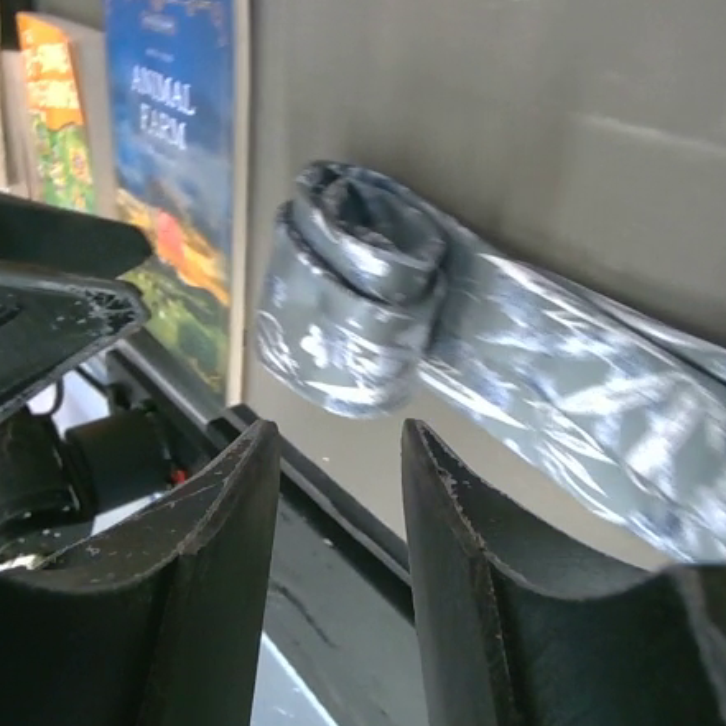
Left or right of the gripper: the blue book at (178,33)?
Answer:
left
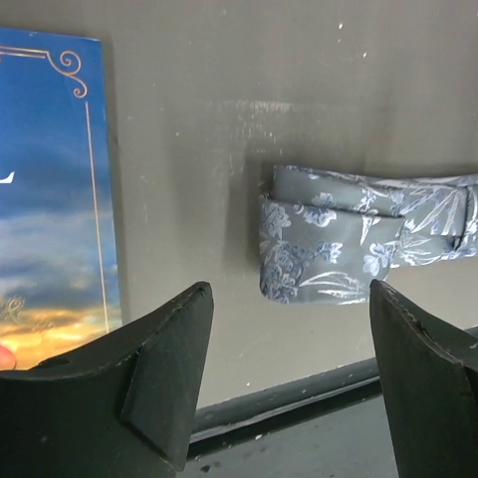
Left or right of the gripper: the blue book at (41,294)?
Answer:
left
